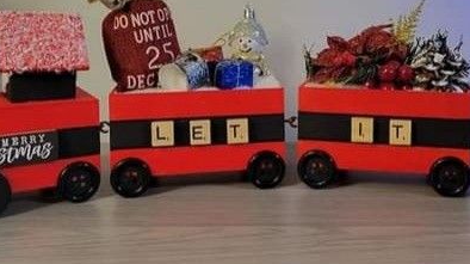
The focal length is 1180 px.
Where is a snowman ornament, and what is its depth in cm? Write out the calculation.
Pixel: (247, 41)
Edges: (243, 8), (260, 75)
Apparent size = sqrt((260 - 243)**2 + (75 - 8)**2) = 69 px
Real size ~ 5.7 cm
Depth = focal length * real size / apparent size = 1180 * 5.7 / 69 = 97.5 cm
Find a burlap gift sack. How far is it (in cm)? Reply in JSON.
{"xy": [135, 17], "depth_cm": 93.7}
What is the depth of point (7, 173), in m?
0.885
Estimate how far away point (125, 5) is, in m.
0.938
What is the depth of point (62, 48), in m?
0.893
